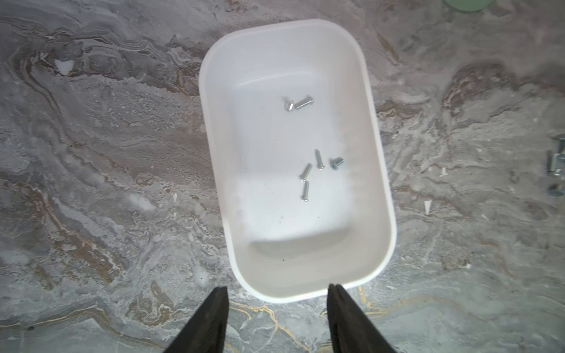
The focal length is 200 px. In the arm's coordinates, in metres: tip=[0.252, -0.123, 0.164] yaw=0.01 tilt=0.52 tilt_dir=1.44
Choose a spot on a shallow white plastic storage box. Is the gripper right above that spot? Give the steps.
Shallow white plastic storage box: at (299, 246)
Going straight down, the gripper lands at: (268, 230)
Error right in the picture ~ 0.037 m
Error up in the picture ~ -0.020 m
Picture right, in the arm's axes = (cos(yaw), sin(yaw)) = (cos(0.01), sin(0.01)) = (1.000, 0.010)
Picture up, in the arm's axes = (-sin(yaw), cos(yaw)) = (-0.010, 1.000)
Move = error right * picture right + error up * picture up = 0.037 * (1.000, 0.010) + (-0.020) * (-0.010, 1.000) = (0.037, -0.020) m
Target = tip + move = (0.252, -0.123) + (0.037, -0.020) = (0.289, -0.143) m
Distance to move = sqrt(0.037**2 + (-0.020)**2) = 0.042 m
Lined up (within 0.02 m)? 0.042 >= 0.02, so no
